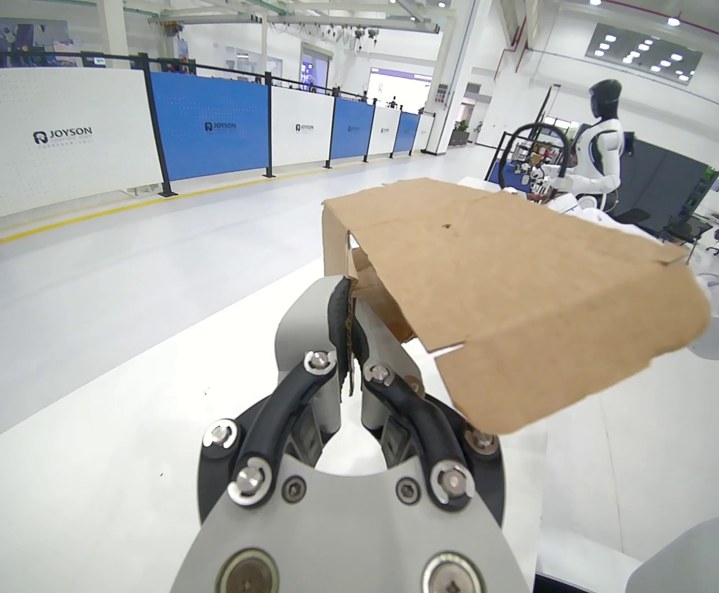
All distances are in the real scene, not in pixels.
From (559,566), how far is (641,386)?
5.634 ft

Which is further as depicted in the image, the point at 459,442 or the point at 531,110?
the point at 531,110

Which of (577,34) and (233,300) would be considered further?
(577,34)

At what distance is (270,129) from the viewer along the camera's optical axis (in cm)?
311.0

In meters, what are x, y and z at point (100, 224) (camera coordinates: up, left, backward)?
(0.605, 1.909, -1.952)

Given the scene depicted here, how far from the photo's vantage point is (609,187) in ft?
5.42

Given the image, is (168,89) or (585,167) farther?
(168,89)

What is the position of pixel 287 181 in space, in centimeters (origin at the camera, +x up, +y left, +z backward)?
(160.4, 81.7, -351.4)

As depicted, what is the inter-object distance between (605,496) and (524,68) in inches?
324.99

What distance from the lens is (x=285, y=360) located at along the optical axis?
9.5 centimetres

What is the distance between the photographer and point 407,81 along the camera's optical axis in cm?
580.7

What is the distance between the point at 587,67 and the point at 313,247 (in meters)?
7.57

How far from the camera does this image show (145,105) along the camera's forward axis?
2.03 metres

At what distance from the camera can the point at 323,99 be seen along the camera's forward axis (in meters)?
3.56

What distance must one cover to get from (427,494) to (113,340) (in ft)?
5.38

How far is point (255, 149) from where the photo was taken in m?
3.09

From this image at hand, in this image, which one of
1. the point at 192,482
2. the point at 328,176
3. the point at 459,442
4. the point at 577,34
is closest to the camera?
the point at 459,442

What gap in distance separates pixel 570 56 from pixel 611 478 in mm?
8156

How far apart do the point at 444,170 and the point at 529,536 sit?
19.567 feet

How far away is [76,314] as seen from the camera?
1296 millimetres

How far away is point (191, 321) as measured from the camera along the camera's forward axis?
1.38 m

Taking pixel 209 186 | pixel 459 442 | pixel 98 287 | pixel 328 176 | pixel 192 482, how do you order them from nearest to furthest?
1. pixel 459 442
2. pixel 192 482
3. pixel 98 287
4. pixel 209 186
5. pixel 328 176

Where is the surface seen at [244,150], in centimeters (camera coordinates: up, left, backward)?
(173.8, 119.5, -298.7)
